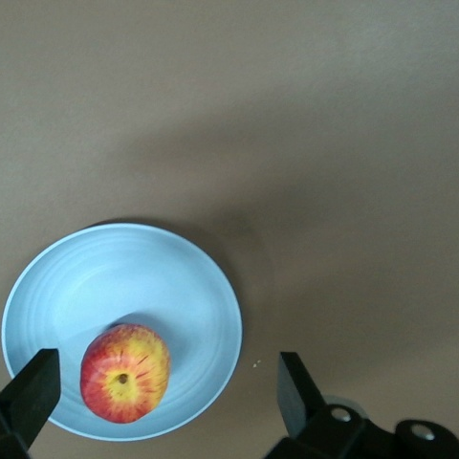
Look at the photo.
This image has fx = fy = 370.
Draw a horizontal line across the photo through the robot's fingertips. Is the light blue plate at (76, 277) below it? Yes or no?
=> No.
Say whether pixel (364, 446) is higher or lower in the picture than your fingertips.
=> Lower.
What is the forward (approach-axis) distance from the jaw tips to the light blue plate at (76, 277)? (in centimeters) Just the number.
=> 15
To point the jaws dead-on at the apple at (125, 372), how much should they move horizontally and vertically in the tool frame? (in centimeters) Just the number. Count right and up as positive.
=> (-4, -5)
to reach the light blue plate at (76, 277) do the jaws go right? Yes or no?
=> No.
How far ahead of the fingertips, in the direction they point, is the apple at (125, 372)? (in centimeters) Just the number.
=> 11
